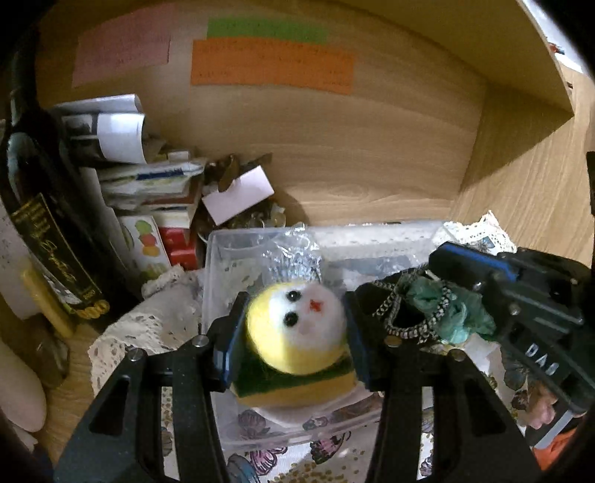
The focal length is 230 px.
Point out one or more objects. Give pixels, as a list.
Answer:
- clear plastic box (260, 438)
- crinkled clear bag (294, 256)

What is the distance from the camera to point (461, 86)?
0.263 meters

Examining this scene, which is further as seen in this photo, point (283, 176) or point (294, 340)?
point (283, 176)

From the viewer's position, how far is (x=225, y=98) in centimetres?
22.6

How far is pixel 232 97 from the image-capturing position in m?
0.227

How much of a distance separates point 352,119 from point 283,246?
21.6cm

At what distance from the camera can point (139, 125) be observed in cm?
12.0

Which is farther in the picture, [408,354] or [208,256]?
[208,256]

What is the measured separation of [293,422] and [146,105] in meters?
0.342

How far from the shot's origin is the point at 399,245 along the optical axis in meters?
0.314

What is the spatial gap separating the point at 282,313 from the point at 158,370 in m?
0.056

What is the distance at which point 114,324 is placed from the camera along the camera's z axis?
0.122m

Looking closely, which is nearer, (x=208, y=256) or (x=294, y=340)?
(x=294, y=340)

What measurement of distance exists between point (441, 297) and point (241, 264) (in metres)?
0.188

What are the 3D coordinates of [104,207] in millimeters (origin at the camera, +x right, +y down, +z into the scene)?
(-155, -26, 134)

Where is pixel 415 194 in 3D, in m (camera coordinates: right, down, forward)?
(0.228, -0.088, 0.396)

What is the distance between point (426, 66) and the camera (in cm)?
23.8

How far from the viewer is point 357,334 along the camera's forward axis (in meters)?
0.083
